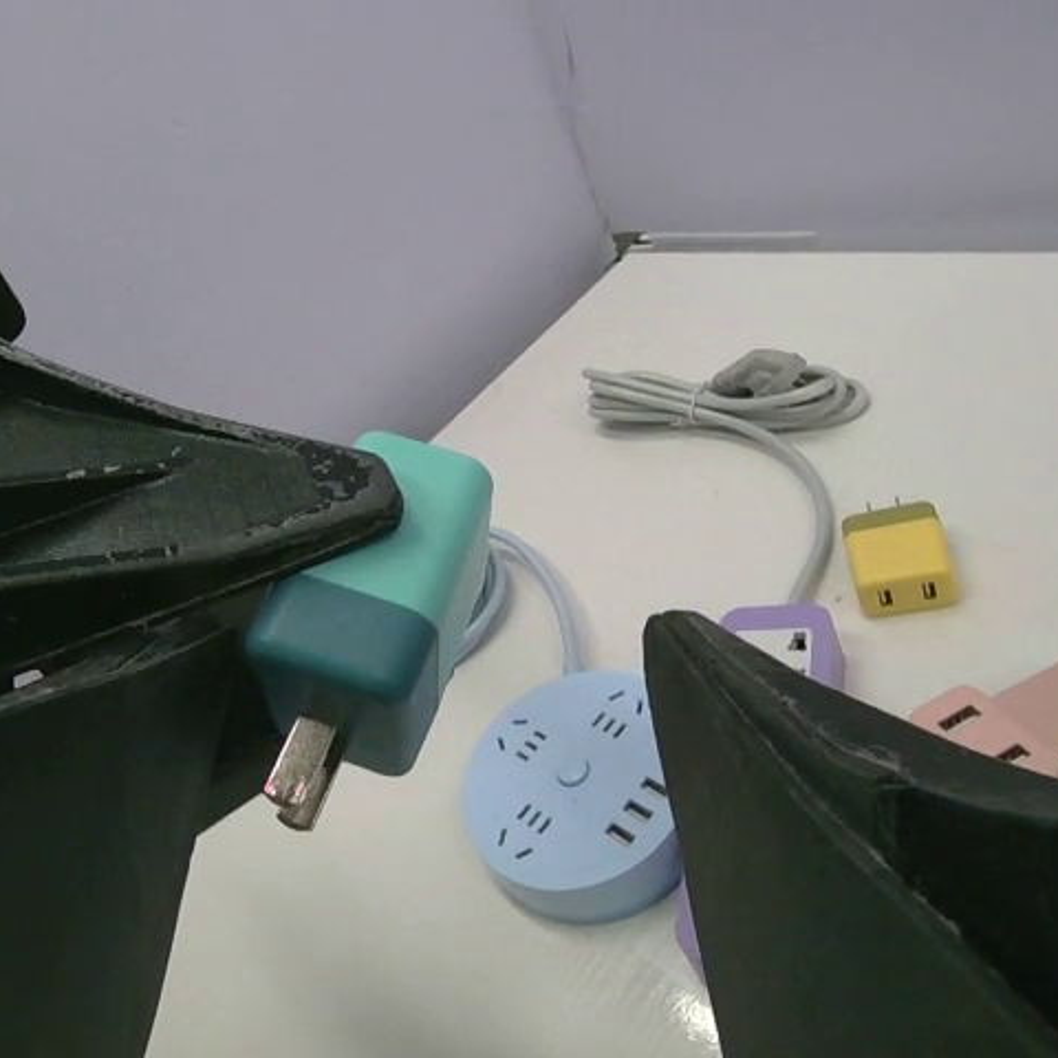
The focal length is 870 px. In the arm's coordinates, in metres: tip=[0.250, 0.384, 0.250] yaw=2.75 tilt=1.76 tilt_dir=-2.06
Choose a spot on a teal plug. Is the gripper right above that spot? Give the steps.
Teal plug: pixel (353, 640)
Going straight down, the gripper lands at: (433, 630)
Gap right in the picture ≈ -0.003 m
Gap up in the picture ≈ -0.017 m
Picture right, in the arm's axes = (cos(yaw), sin(yaw)) = (cos(2.75), sin(2.75)) = (-0.924, 0.382)
Picture up, in the arm's axes = (-sin(yaw), cos(yaw)) = (-0.382, -0.924)
Move = gap right · picture right + gap up · picture up = -0.003 · (-0.924, 0.382) + (-0.017) · (-0.382, -0.924) = (0.009, 0.015) m
Target = tip + move = (0.250, 0.384) + (0.009, 0.015) = (0.259, 0.399) m
Distance to move = √(0.009² + 0.015²) = 0.017 m
Lined up (within 0.02 m)? 0.017 < 0.02, so yes
